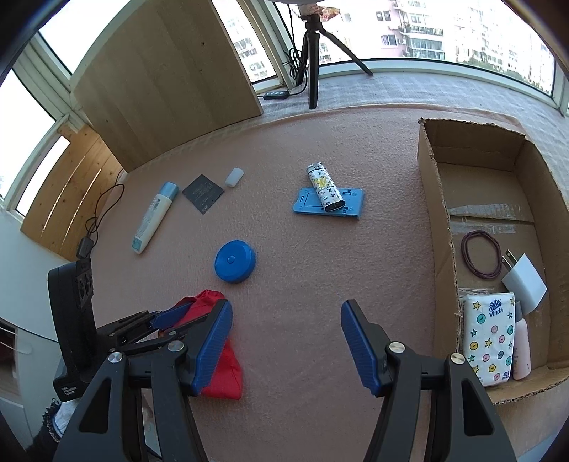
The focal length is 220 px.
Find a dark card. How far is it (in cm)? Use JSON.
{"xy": [202, 193], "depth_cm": 34.1}
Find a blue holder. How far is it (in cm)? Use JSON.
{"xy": [307, 204], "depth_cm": 24.8}
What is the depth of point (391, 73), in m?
0.340
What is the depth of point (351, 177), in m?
0.248
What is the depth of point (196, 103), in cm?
38.8
